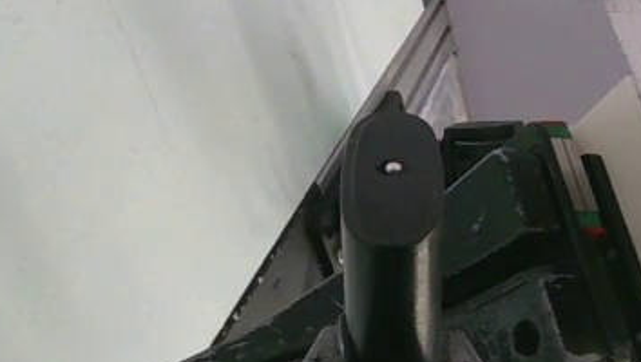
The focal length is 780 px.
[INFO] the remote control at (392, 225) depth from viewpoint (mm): 101
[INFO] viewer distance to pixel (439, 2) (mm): 799
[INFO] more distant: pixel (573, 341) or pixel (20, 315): pixel (20, 315)
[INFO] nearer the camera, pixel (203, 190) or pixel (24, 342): pixel (24, 342)
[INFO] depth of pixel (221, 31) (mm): 443
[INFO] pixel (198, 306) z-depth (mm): 402
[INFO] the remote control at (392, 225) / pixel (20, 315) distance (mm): 238
